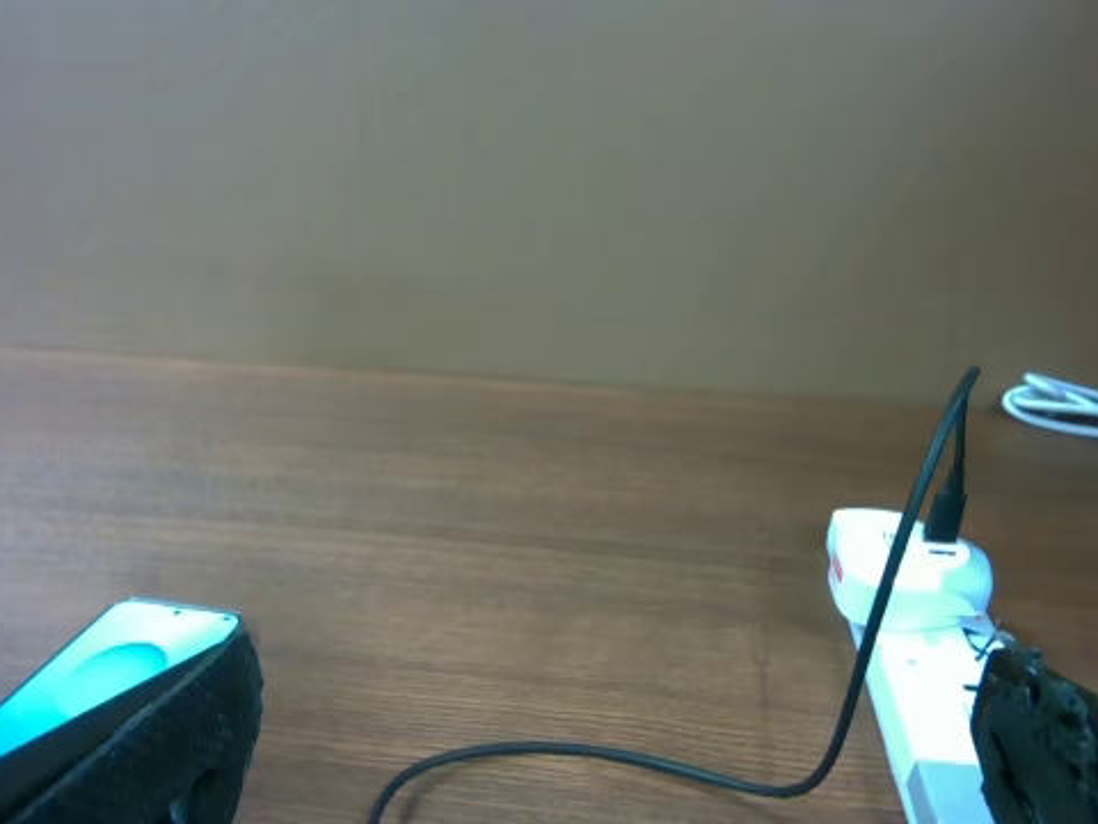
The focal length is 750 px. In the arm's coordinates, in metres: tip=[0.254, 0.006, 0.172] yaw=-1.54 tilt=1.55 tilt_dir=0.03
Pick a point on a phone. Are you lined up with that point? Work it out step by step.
Phone: at (136, 651)
Spot straight below the gripper: below the picture
Gap right in the picture ≈ -0.208 m
Gap up in the picture ≈ 0.179 m
Picture right, in the arm's axes = (cos(yaw), sin(yaw)) = (cos(-1.54), sin(-1.54)) = (0.031, -1.000)
Picture up, in the arm's axes = (-sin(yaw), cos(yaw)) = (1.000, 0.031)
Move = gap right * picture right + gap up * picture up = -0.208 * (0.031, -1.000) + 0.179 * (1.000, 0.031) = (0.173, 0.214) m
New position = tip + move = (0.254, 0.006) + (0.173, 0.214) = (0.427, 0.220) m
Length of the move = sqrt(0.173^2 + 0.214^2) = 0.275 m
Lined up (within 0.02 m)? 0.275 >= 0.02, so no
